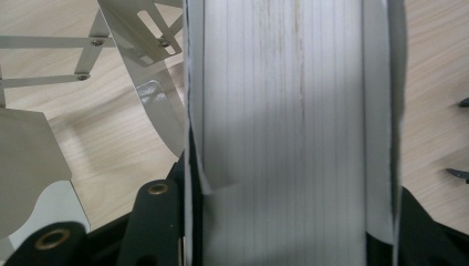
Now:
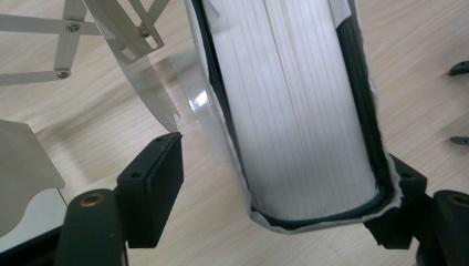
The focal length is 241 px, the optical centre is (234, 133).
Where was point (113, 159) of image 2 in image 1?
[120, 150]
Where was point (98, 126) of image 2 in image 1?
[108, 118]
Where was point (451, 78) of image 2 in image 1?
[460, 109]
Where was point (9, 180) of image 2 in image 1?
[24, 169]
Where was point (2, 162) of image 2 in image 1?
[19, 151]
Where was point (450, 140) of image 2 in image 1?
[446, 170]
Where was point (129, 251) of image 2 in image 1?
hidden
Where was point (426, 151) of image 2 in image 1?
[421, 178]
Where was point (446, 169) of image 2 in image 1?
[437, 197]
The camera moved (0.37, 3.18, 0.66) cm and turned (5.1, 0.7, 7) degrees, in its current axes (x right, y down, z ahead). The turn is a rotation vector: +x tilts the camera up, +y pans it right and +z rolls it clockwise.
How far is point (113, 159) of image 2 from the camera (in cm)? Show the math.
Same point in image 1: (120, 150)
Lens distortion: small
With the camera's turn undone = (120, 150) rotated by (-5.1, -0.7, -7) degrees = (119, 186)
Parallax in y = 186 - 159 = 27 px
Pixels from centre = 186 - 133 = 53 px
Depth = (focal length * move down - pixels from centre * move ahead) / parallax = (241 * 3.18 - 53 * 0.66) / 27 = (766.38 - 34.98) / 27 = 731.4 / 27 = 27.1 cm
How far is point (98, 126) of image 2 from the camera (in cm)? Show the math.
Same point in image 1: (108, 118)
Lens distortion: small
With the camera's turn undone = (108, 118) rotated by (-5.1, -0.7, -7) degrees = (104, 155)
Parallax in y = 155 - 126 = 29 px
Pixels from centre = 155 - 133 = 22 px
Depth = (focal length * move down - pixels from centre * move ahead) / parallax = (241 * 3.18 - 22 * 0.66) / 29 = (766.38 - 14.52) / 29 = 751.86 / 29 = 25.9 cm
